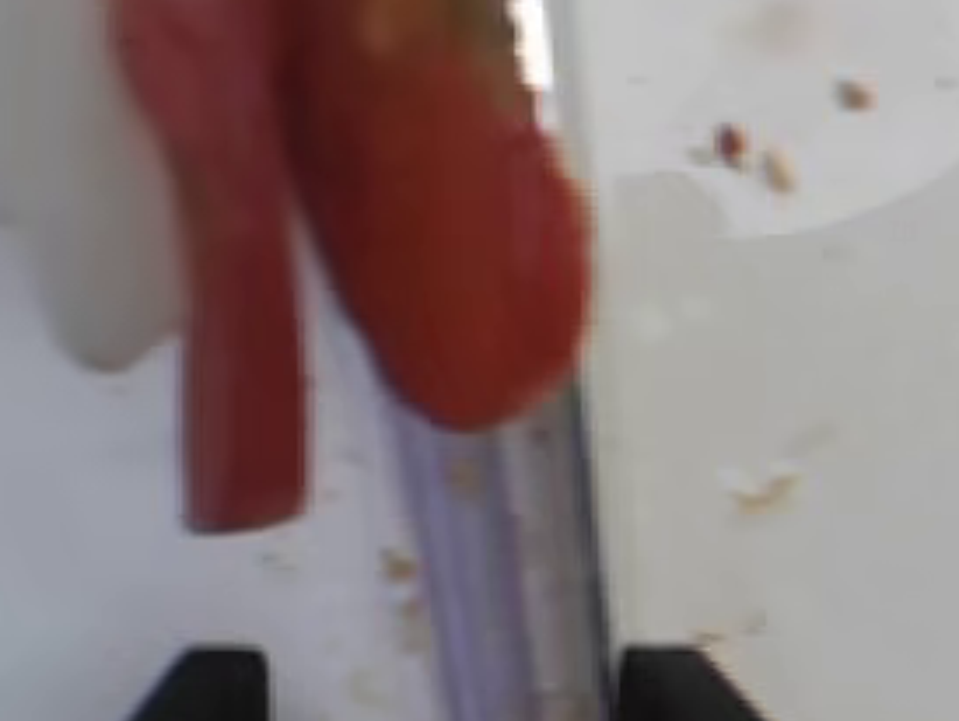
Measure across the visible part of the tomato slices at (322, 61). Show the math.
Real size ≈ 3.2 cm
Opposite edges: (127, 78), (510, 46)
Size in the image = sqrt((510 - 127)^2 + (78 - 46)^2) = 384 px
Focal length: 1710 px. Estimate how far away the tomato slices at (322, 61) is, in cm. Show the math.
Distance from the camera = focal length * real size / size in the image = 1710 * 3.2 / 384 = 14.2 cm
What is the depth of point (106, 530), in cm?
21.8
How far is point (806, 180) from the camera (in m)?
0.206
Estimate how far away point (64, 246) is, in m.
0.149
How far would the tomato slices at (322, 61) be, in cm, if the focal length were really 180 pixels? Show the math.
Distance from the camera = focal length * real size / size in the image = 180 * 3.2 / 384 = 1.5 cm
